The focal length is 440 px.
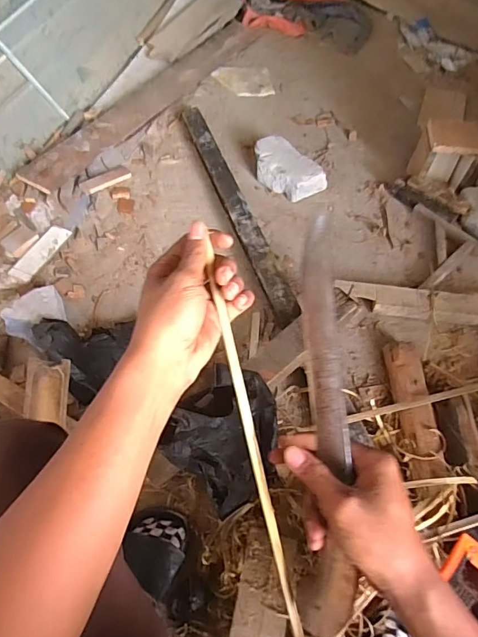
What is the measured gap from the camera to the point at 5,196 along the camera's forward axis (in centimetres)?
114.4

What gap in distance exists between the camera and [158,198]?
1.198 metres

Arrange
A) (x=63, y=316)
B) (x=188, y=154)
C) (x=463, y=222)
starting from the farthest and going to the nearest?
(x=188, y=154) > (x=463, y=222) > (x=63, y=316)

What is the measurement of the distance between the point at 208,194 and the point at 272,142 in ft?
0.770

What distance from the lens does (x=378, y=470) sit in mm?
351

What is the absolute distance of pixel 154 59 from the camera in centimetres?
150.3

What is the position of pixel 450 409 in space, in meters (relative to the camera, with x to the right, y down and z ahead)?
(0.398, 0.173, 0.841)

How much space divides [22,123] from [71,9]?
17.45 inches

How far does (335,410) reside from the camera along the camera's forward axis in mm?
374

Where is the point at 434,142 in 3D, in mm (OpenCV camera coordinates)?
(480, -435, 1115)

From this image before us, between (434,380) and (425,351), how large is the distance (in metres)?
0.068

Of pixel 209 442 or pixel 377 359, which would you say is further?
pixel 377 359

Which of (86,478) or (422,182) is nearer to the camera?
(86,478)

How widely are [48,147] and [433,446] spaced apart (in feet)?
4.072

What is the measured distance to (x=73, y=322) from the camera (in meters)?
0.959

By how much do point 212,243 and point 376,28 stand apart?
1707mm

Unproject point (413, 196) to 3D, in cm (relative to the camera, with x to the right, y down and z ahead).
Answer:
(45.6, -31.7, 117.6)

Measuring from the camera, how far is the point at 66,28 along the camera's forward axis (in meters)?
1.354

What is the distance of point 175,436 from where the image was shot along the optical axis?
2.281ft

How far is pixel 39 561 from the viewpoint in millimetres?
261

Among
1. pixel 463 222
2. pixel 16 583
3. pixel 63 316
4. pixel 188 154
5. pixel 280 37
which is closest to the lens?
pixel 16 583

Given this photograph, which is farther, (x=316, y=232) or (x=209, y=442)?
(x=316, y=232)

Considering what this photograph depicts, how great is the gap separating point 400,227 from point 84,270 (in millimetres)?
805
